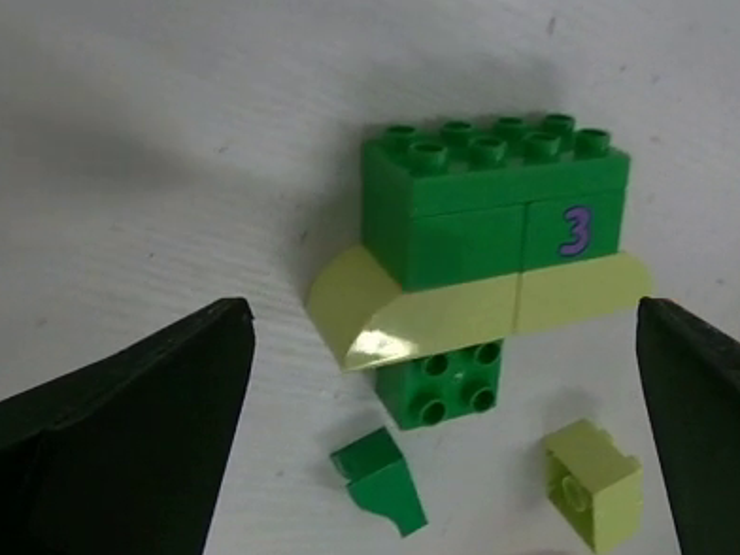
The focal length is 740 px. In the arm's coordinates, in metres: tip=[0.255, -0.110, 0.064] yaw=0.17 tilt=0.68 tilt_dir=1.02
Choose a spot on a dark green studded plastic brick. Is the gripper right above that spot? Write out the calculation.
Dark green studded plastic brick: at (431, 391)
Spot straight below the gripper: (364, 240)
Gap right in the image ≈ 0.016 m
Gap up in the image ≈ -0.048 m
Image right, in the arm's axes = (cos(yaw), sin(yaw)) = (cos(0.17), sin(0.17)) = (0.986, 0.169)
Image up, in the arm's axes = (-sin(yaw), cos(yaw)) = (-0.169, 0.986)
Move = gap right × image right + gap up × image up = 0.016 × (0.986, 0.169) + (-0.048) × (-0.169, 0.986) = (0.024, -0.045) m
Goal = tip + move = (0.255, -0.110) + (0.024, -0.045) = (0.279, -0.155) m
Distance to move = √(0.024² + (-0.045)²) = 0.051 m
Lined up (within 0.02 m)? 0.051 ≥ 0.02, so no
